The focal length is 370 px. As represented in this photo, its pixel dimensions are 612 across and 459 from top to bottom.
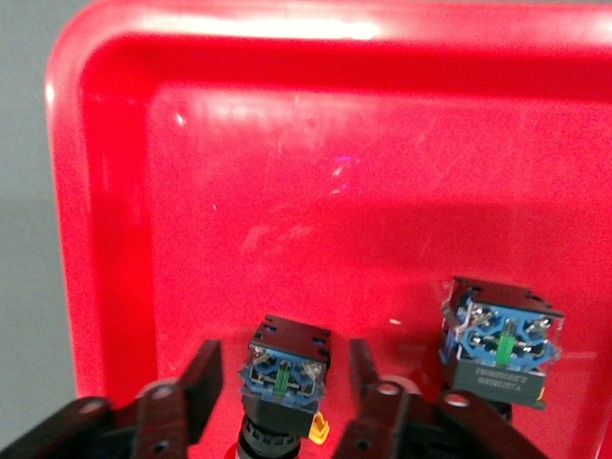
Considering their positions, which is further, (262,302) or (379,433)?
(262,302)

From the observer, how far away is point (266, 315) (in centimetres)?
17.2

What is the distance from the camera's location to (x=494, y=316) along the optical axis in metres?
0.135

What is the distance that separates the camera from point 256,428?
15.5 centimetres

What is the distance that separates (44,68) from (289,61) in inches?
4.36

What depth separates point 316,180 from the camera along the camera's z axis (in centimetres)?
15.7

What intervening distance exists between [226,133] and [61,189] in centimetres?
7.0

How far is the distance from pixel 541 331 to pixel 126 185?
0.576ft

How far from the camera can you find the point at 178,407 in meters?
0.106

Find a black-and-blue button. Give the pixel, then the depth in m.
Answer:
(287,369), 0.146 m

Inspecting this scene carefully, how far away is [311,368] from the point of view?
0.144 m

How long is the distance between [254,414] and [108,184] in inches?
4.46

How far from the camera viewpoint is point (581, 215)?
14.7cm

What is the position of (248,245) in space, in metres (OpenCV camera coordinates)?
(-0.027, 0.005, 0.167)

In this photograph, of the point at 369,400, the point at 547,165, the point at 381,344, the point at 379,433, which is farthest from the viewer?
the point at 381,344

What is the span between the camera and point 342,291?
16.7cm

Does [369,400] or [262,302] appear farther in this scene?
[262,302]

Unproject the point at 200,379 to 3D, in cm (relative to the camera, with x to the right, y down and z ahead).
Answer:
(-3.8, 5.1, 12.9)
